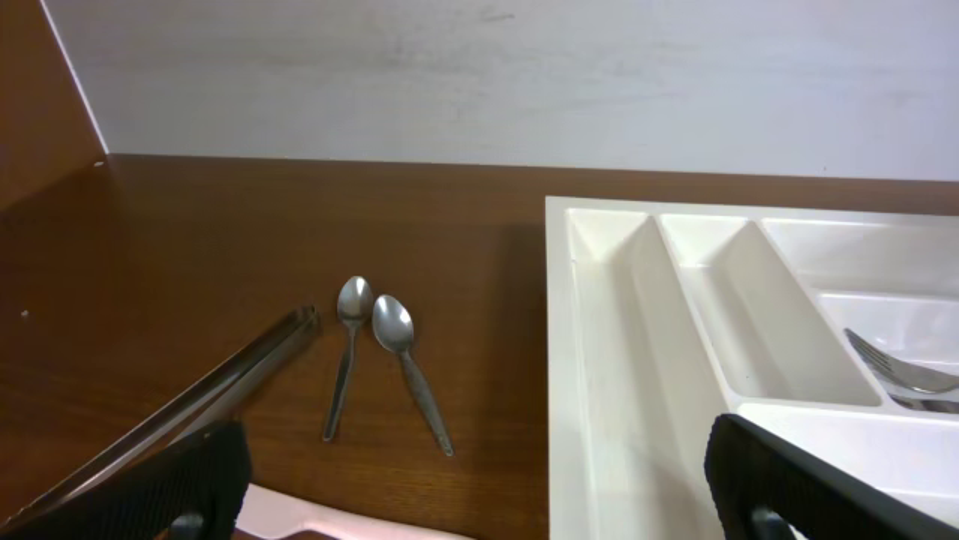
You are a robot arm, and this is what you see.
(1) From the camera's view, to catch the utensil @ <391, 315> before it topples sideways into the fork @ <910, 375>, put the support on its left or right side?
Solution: right
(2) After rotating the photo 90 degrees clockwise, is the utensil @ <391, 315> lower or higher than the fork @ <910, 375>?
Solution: higher
